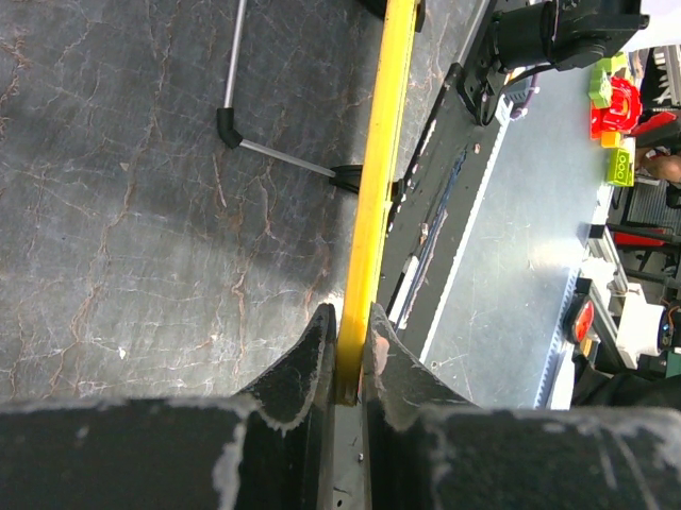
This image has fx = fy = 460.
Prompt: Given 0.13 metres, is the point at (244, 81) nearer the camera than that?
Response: no

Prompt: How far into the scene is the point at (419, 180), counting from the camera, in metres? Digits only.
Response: 0.454

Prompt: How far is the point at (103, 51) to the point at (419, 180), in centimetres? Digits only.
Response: 29.3

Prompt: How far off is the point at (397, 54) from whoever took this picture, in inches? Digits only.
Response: 4.2

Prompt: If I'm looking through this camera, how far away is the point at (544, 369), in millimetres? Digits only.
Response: 731

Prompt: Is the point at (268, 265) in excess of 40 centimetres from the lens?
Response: no

